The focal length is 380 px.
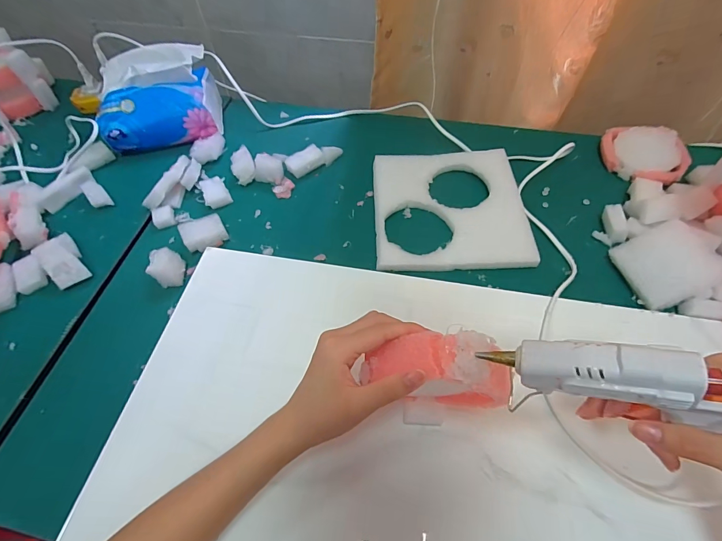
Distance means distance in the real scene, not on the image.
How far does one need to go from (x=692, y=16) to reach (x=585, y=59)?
175 mm

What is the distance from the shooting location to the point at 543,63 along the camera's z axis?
53.2 cm

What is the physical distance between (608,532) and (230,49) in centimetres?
83.5

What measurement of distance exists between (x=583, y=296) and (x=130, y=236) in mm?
523

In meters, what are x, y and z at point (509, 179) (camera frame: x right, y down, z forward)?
(0.187, -0.116, 0.480)

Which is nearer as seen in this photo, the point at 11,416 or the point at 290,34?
the point at 11,416

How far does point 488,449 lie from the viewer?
12.48 inches

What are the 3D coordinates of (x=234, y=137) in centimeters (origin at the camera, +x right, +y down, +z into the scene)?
(-19.2, -20.1, 56.5)

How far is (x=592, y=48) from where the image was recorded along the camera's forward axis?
0.49 metres

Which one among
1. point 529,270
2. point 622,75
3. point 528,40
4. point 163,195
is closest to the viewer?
point 529,270

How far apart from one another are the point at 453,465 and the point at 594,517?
0.11m

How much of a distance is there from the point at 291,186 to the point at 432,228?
0.20 m

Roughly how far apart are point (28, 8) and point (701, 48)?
1179 mm

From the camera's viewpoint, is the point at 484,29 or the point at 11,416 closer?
the point at 11,416

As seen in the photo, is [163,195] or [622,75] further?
[622,75]

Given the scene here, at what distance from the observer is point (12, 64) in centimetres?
55.3

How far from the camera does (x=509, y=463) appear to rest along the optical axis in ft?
1.03

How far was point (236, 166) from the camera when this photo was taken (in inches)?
19.83

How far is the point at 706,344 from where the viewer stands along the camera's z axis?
1.203 ft

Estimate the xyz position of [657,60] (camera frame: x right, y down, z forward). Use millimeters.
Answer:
(442, -315, 567)

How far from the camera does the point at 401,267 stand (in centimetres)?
42.8

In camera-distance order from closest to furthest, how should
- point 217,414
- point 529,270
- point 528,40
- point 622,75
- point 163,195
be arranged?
point 217,414 → point 529,270 → point 163,195 → point 528,40 → point 622,75

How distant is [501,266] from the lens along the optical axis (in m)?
0.43
